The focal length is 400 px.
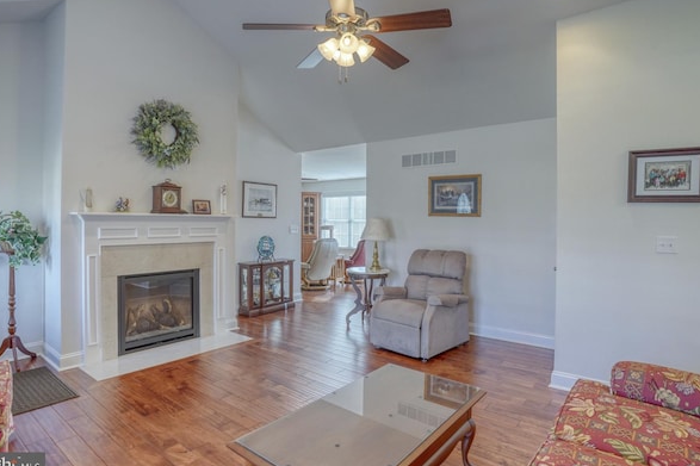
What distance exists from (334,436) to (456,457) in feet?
3.08

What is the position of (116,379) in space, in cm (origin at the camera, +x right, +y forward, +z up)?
(-193, 332, -121)

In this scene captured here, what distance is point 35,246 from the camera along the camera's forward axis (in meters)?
3.47

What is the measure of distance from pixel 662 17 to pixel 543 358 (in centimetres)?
303

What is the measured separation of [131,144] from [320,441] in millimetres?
3421

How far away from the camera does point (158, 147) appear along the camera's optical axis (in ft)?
13.0

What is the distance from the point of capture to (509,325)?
15.1 feet

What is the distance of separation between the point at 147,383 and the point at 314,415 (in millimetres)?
1967

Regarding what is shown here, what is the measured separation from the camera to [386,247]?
5.62 metres

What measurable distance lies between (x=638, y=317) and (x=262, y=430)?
9.18ft

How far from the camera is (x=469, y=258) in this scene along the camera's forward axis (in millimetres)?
4871

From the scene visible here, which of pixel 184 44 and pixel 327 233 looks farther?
pixel 327 233

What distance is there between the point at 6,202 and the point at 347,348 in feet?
11.6

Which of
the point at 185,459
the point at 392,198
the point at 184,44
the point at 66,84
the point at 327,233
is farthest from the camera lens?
the point at 327,233

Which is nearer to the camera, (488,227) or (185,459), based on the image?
(185,459)

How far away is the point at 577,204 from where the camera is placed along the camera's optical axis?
126 inches

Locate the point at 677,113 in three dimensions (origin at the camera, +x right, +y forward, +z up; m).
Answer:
(2.29, 2.81, 0.83)

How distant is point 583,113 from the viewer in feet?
10.3

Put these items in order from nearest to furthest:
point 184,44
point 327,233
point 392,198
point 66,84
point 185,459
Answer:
point 185,459, point 66,84, point 184,44, point 392,198, point 327,233

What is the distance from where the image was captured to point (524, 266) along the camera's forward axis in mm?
4488

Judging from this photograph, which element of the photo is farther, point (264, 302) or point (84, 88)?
point (264, 302)

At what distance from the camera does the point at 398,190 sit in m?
5.45

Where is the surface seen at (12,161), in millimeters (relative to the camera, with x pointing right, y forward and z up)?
(-3166, 3710, 672)
